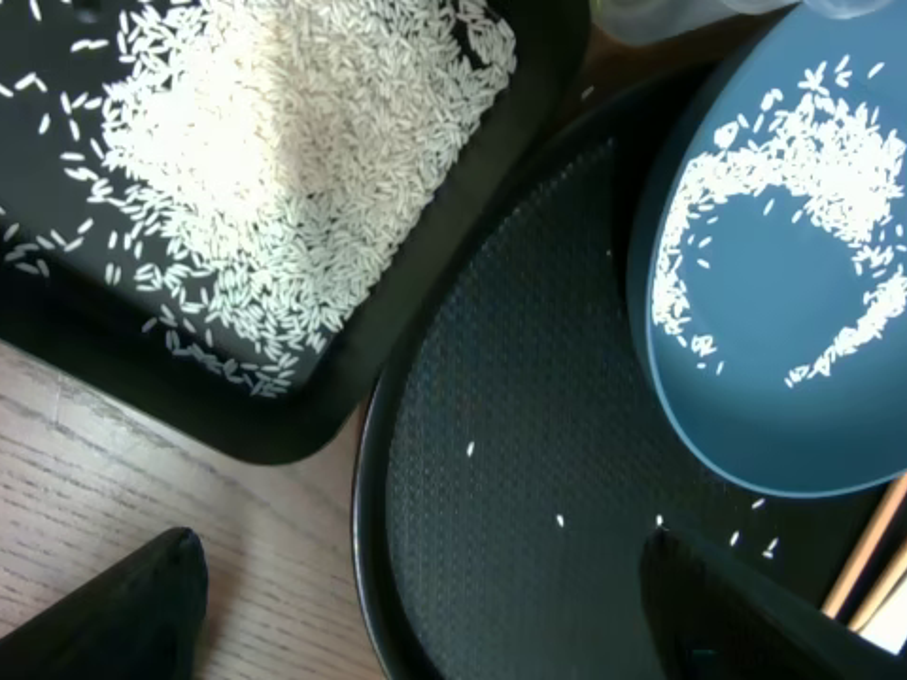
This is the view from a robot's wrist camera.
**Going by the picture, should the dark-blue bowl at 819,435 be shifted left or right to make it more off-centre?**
right

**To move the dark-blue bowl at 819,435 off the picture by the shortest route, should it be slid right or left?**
right

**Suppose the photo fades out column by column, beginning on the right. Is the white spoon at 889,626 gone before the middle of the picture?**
yes

